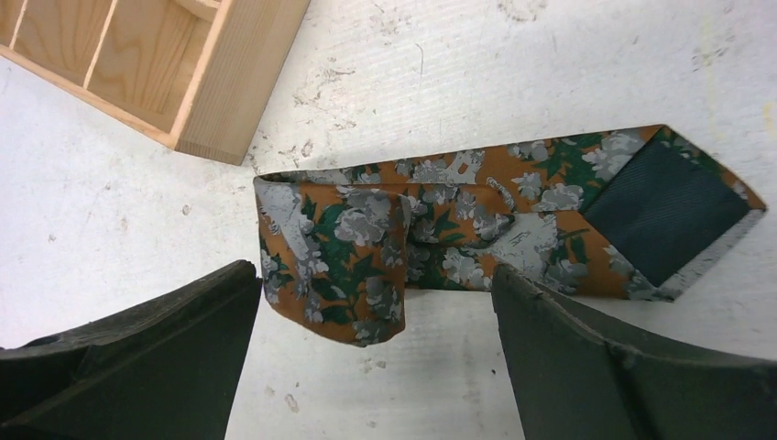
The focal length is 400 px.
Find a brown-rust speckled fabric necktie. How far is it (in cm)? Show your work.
Position in the image: (607, 210)
Opposite edges: (262, 267), (762, 203)
Size in pixels = √((762 − 262)² + (267 − 203)²) = 504 px
Actual size ≈ 22.0 cm
Distance from the camera = focal length × actual size / size in pixels = 400 × 22.0 / 504 = 17.5 cm
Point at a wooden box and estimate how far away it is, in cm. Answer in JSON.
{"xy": [170, 63], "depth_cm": 26.5}
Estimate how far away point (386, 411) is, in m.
0.220
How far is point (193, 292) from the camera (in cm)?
10.7
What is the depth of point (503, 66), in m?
0.205
